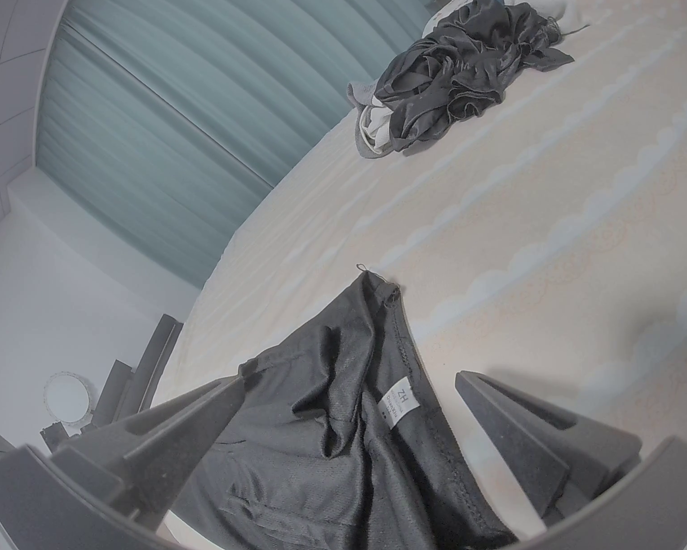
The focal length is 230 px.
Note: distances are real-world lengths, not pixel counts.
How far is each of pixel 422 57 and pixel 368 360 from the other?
367 mm

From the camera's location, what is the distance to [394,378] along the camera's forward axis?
0.441ft

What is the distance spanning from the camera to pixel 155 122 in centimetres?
117.2

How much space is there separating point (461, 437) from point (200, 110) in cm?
186.9

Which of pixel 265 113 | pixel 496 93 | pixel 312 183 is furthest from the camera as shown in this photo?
pixel 265 113

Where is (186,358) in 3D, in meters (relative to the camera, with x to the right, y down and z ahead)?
(-0.479, 0.260, 0.612)

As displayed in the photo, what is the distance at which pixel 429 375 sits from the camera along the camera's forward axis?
4.85 inches

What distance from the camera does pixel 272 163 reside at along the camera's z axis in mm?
1476

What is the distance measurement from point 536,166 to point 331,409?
8.82 inches

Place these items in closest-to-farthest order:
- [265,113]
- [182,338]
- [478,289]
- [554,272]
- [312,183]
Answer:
[554,272], [478,289], [312,183], [182,338], [265,113]

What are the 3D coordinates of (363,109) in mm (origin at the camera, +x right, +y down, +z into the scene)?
(34, -276, 337)

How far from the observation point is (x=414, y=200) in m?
0.219

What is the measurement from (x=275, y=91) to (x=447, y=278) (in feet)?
5.119

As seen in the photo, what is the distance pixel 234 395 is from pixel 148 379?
2522 millimetres

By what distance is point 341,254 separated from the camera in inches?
10.42

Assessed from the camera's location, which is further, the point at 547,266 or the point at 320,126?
the point at 320,126

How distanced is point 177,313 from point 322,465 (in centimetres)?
268.8

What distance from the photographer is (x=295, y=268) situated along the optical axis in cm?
34.3

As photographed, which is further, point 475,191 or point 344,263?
point 344,263

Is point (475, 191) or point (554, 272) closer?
point (554, 272)

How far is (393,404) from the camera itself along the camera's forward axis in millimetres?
124

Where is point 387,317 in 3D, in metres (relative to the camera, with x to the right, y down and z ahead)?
(0.031, 0.030, 0.163)

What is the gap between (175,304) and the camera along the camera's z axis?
2.165 m
